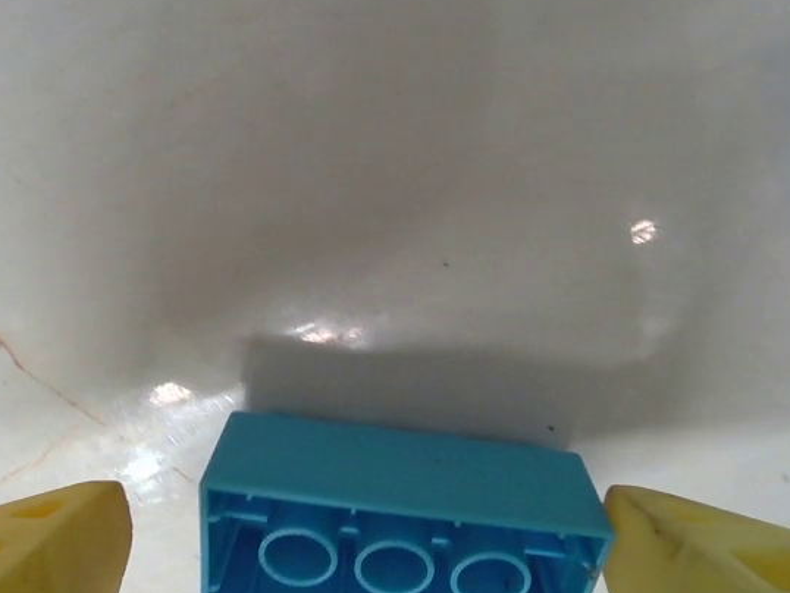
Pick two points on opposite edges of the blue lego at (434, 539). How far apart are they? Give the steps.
Actual span: about 6.3 cm
Edge pixels: (201, 510), (603, 560)
Apparent span = sqrt((603 - 201)^2 + (560 - 510)^2) = 405 px
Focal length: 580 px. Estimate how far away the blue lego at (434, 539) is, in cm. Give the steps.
Depth = focal length * actual span / apparent span = 580 * 6.3 / 405 = 9.0 cm
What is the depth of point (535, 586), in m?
0.103
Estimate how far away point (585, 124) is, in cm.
8.4
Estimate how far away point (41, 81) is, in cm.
8.6
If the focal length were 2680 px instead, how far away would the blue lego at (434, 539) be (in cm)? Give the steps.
Depth = focal length * actual span / apparent span = 2680 * 6.3 / 405 = 41.7 cm
